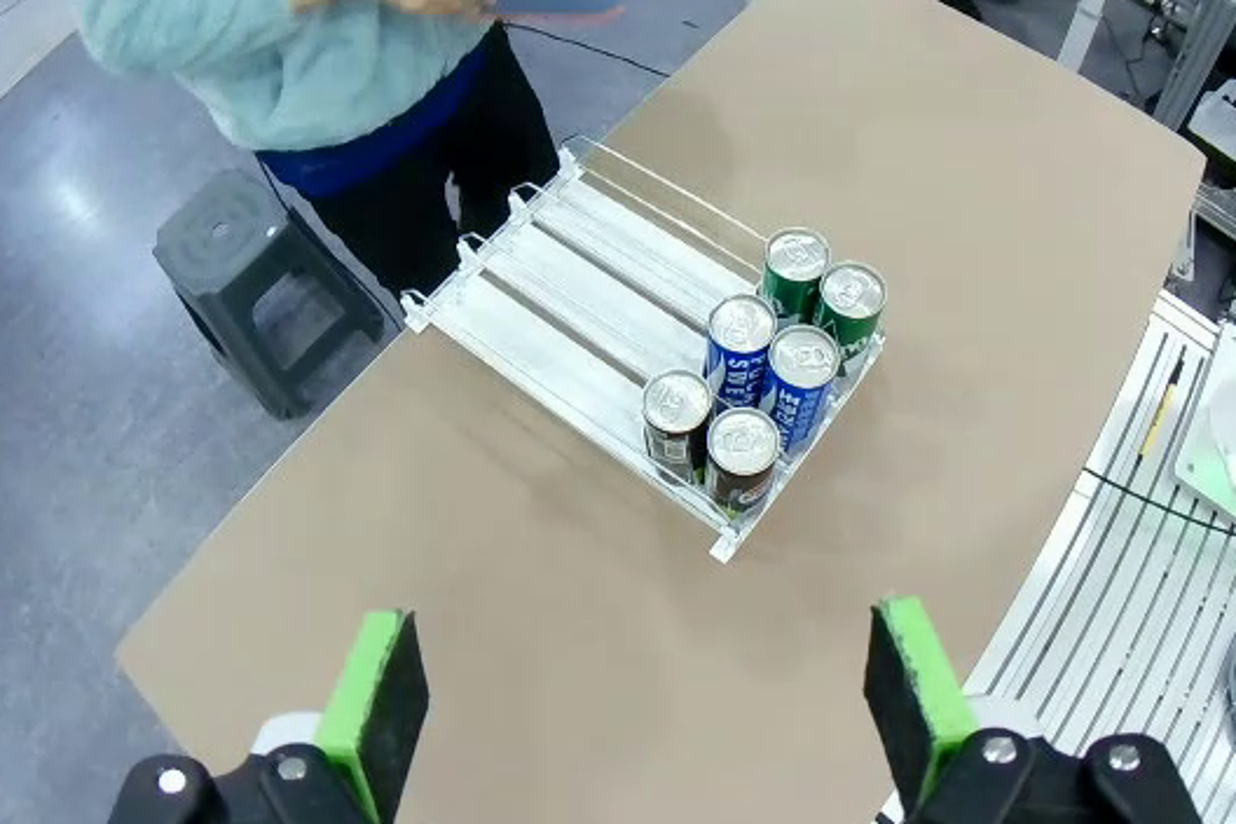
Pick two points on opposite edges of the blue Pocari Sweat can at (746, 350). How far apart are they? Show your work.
Physical span ≈ 4.3 cm
Endpoints: (709, 349), (767, 352)
Apparent span = √((767 − 709)² + (352 − 349)²) = 58 px
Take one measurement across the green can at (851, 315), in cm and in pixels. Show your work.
Physical span ≈ 4.9 cm
Endpoints: (817, 308), (879, 322)
Apparent span = √((879 − 817)² + (322 − 308)²) = 64 px
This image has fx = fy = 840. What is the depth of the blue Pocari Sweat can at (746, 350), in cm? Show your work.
Depth = focal length × physical span ÷ apparent span = 840 × 4.3 ÷ 58 = 62.3 cm
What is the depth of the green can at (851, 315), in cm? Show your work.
Depth = focal length × physical span ÷ apparent span = 840 × 4.9 ÷ 64 = 64.3 cm
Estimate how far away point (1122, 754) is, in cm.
9.2
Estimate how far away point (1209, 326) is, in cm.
92.1
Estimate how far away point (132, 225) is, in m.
2.047
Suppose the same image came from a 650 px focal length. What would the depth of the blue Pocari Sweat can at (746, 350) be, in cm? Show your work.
Depth = focal length × physical span ÷ apparent span = 650 × 4.3 ÷ 58 = 48.2 cm
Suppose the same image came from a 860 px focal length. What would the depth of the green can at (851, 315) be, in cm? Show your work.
Depth = focal length × physical span ÷ apparent span = 860 × 4.9 ÷ 64 = 65.8 cm
